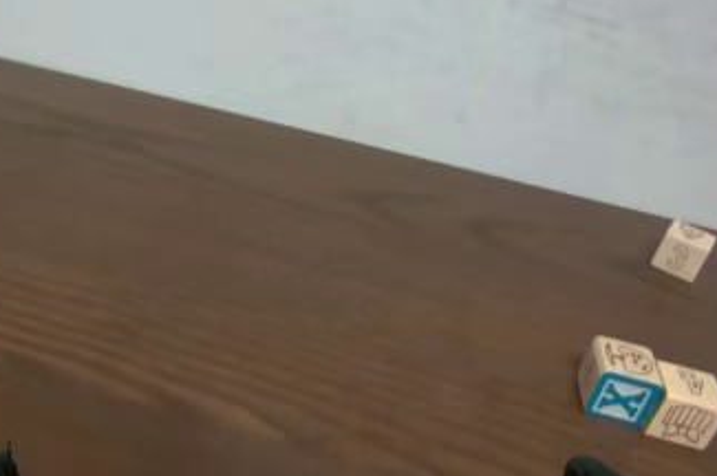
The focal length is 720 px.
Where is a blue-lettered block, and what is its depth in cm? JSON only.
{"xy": [621, 380], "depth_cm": 35.6}
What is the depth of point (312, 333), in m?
0.391
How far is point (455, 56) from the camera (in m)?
0.570
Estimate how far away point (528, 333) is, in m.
0.423
